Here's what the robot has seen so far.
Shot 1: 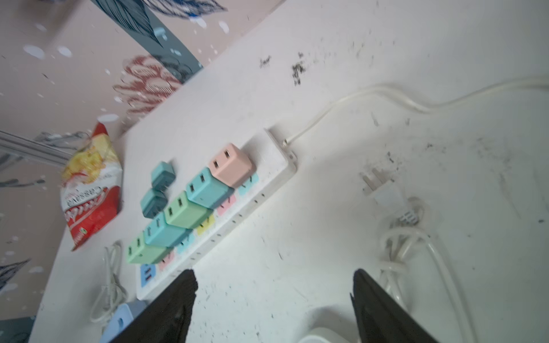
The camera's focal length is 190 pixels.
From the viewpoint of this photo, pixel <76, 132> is 0.652m away.
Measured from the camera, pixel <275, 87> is 0.343m away.
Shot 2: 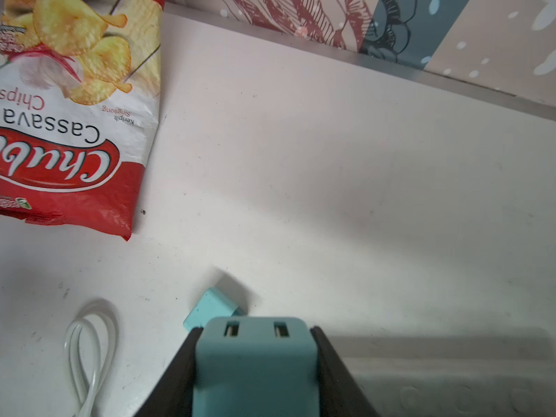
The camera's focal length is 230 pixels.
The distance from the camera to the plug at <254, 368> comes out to 0.073m.
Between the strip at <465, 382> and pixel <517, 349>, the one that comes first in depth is the strip at <465, 382>.
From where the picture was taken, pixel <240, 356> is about 0.073m away.
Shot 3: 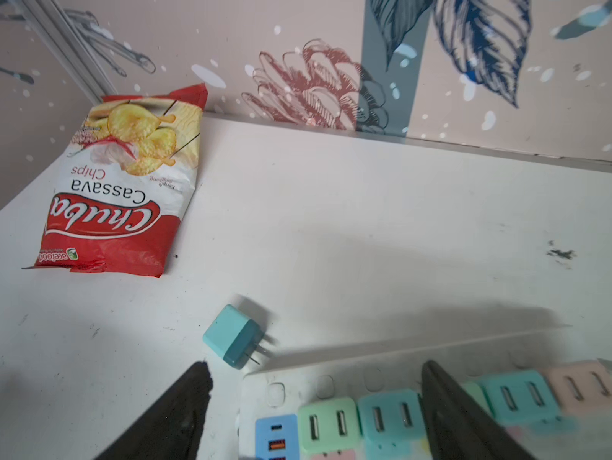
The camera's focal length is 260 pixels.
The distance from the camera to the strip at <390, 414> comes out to 0.166m.
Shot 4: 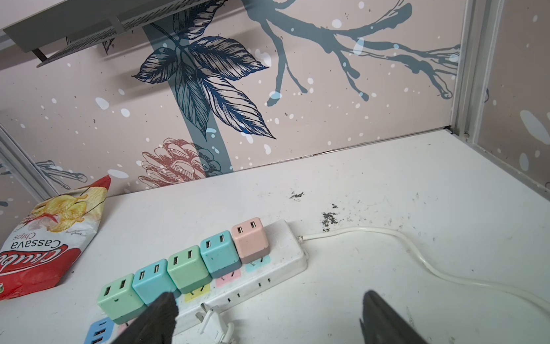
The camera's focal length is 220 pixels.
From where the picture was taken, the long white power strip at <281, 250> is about 0.302m away.
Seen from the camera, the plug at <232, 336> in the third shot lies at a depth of 0.251m.
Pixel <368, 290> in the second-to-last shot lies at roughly 0.287m from the camera.
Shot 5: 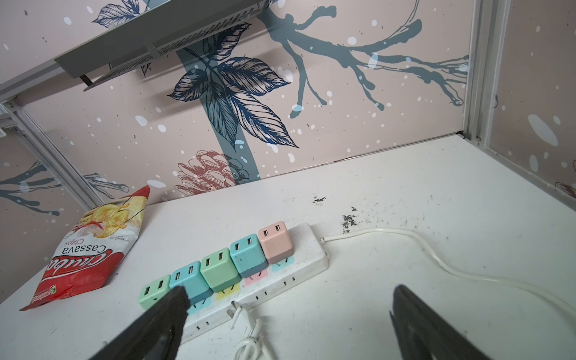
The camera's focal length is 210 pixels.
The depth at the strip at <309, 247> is 0.309m.
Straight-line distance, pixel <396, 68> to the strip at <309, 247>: 0.433m.
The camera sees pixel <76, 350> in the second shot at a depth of 0.215m.
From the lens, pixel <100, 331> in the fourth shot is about 0.269m away.
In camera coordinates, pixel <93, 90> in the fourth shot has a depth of 0.565m.
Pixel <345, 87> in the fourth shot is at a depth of 0.521m.
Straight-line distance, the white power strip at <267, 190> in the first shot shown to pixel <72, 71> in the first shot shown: 0.640m.
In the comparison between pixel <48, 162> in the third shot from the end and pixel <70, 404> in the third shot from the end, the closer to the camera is pixel <70, 404> in the third shot from the end.
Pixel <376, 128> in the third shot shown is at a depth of 0.444m.
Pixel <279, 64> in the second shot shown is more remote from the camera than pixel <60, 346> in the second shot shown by 0.088m.
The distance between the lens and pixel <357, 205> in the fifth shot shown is 0.395m.
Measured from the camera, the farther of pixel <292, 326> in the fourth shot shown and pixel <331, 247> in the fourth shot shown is pixel <331, 247> in the fourth shot shown.
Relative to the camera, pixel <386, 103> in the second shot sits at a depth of 0.296m.
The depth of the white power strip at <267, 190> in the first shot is 0.257m.
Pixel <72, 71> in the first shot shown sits 0.508m from the camera.
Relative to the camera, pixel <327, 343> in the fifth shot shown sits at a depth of 0.233m.
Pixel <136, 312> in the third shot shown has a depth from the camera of 0.304m.
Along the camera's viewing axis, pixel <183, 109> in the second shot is 0.283m out.
